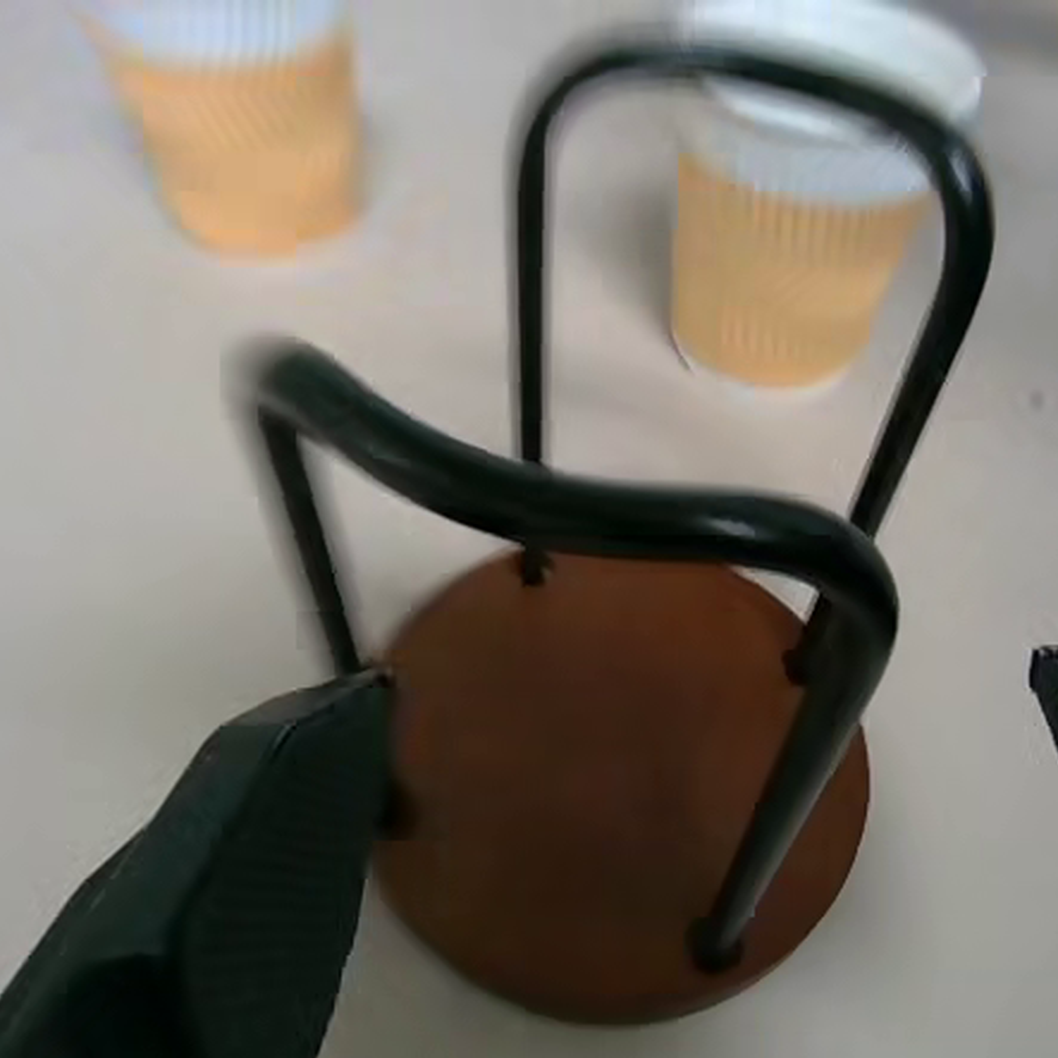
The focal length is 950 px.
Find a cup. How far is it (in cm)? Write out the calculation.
Position in the image: (237, 89)
Edges: (139, 127), (357, 127)
Size in pixels = 357 - 139 = 218 px
Real size ~ 5.8 cm
Distance from the camera = focal length * real size / size in pixels = 950 * 5.8 / 218 = 25.3 cm
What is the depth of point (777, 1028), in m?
0.167
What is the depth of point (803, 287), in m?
0.237
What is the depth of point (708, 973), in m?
0.165
